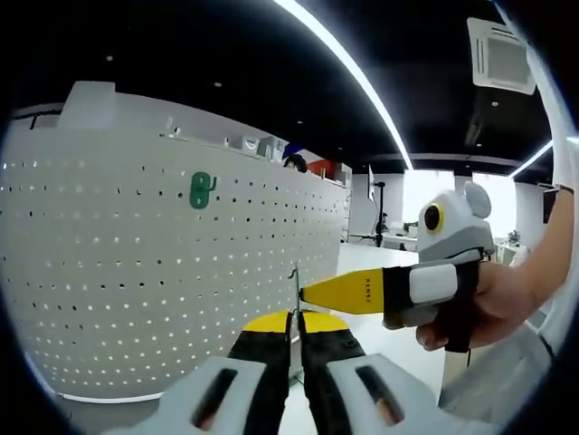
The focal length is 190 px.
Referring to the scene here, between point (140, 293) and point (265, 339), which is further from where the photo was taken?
point (140, 293)

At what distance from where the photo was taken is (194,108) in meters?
2.192

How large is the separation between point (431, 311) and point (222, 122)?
3.190 meters

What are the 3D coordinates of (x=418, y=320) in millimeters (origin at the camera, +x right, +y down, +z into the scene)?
(85, 66, 94)

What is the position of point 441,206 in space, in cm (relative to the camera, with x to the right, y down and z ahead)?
(13.7, -1.4, 13.4)

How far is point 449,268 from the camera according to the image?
83 millimetres

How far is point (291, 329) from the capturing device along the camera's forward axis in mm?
376

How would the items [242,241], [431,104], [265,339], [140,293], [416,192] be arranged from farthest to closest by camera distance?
[416,192] > [431,104] > [242,241] > [140,293] > [265,339]

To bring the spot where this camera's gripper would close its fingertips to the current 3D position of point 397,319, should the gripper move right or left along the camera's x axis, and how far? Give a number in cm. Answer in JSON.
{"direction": "right", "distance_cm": 7.3}

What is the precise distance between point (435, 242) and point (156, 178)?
289 millimetres

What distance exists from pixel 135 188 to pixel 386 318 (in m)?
0.253

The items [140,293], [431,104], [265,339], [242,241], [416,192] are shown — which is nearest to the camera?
[265,339]

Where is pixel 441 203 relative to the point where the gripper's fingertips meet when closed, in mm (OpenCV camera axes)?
(140, -67, 12)

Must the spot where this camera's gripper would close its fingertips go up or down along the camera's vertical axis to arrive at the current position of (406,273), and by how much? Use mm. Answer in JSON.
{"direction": "up", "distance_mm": 20}

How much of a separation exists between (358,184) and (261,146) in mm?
3723

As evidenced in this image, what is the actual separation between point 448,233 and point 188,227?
0.885 feet

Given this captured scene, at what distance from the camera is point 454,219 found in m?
0.119

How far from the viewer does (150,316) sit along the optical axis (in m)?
0.164

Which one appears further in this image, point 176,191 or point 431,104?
point 431,104

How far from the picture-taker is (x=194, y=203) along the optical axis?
0.680 feet

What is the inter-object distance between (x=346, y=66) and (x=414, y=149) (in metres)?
3.510

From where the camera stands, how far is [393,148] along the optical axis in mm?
3976

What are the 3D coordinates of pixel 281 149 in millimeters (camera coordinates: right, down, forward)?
(-163, -1186, 2996)

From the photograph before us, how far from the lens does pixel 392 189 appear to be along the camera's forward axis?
5.153 m

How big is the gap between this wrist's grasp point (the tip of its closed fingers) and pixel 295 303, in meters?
0.278

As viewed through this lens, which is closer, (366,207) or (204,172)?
(204,172)

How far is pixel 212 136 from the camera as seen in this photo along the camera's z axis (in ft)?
8.155
